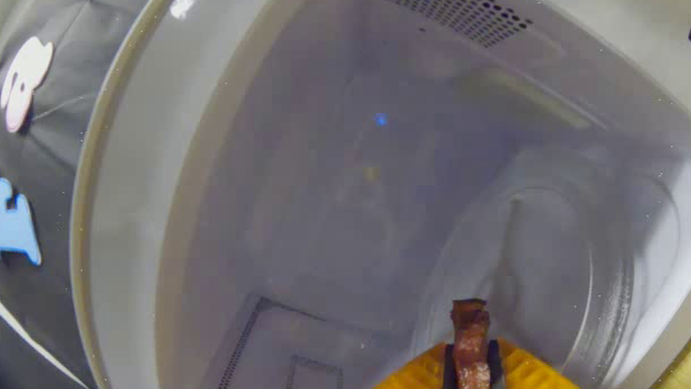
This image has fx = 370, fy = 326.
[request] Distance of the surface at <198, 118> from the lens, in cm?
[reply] About 8.1 cm.
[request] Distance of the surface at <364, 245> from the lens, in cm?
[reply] About 35.1 cm.
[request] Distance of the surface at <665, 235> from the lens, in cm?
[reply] About 12.0 cm.
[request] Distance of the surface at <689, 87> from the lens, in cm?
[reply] About 8.0 cm.
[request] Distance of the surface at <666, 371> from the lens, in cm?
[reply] About 11.3 cm.
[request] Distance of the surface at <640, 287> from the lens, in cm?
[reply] About 12.3 cm.
